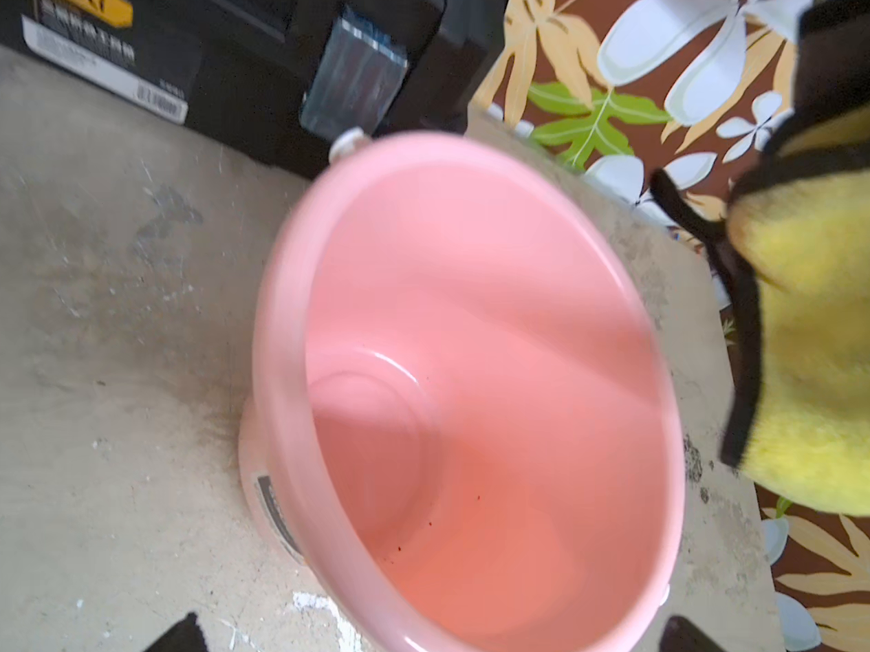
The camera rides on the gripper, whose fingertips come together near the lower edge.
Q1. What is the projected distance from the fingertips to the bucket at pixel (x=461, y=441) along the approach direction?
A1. ~214 mm

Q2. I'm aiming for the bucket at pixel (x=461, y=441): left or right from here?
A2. right

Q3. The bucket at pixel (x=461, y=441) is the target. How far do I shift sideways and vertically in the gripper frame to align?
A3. right 18 mm / down 94 mm

